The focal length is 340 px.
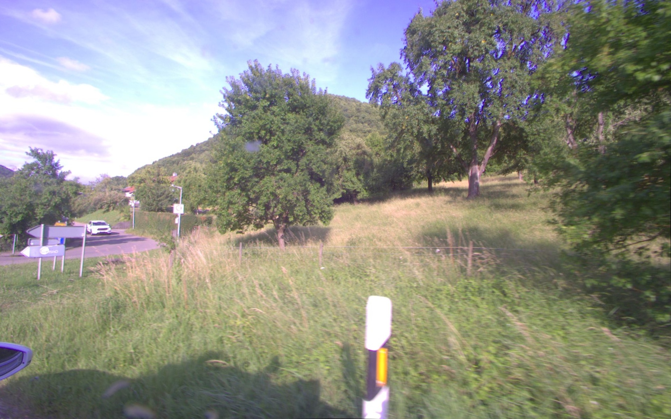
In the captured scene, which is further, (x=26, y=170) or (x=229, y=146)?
(x=26, y=170)

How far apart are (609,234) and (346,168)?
3271cm

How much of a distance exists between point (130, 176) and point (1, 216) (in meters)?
45.3

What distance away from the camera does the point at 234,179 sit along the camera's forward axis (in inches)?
530

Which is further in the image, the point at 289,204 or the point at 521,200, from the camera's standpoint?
the point at 521,200

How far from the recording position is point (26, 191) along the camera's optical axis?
21.5 meters

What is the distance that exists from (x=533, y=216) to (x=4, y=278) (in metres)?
18.8

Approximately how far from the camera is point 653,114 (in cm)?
457

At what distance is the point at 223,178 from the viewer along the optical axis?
13322 millimetres

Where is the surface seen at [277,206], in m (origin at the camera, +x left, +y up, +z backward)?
(2.68, 0.44, -15.74)

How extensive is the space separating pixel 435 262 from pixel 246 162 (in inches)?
296

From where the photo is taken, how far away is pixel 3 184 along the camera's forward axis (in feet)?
72.4

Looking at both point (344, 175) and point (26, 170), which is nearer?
point (26, 170)

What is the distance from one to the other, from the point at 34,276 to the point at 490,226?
53.6 ft

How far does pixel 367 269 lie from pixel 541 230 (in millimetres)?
9604

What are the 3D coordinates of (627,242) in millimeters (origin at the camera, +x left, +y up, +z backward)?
(-4155, -364, -4898)

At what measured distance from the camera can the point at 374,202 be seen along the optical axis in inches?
1412

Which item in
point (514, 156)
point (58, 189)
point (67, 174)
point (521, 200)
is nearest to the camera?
point (521, 200)

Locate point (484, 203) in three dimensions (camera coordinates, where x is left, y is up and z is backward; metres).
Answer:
(-9.19, 0.74, -21.19)

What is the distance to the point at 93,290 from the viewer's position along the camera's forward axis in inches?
332

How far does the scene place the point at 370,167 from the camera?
36027 millimetres

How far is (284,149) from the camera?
12.7m

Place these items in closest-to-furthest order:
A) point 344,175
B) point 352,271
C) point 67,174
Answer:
point 352,271
point 67,174
point 344,175
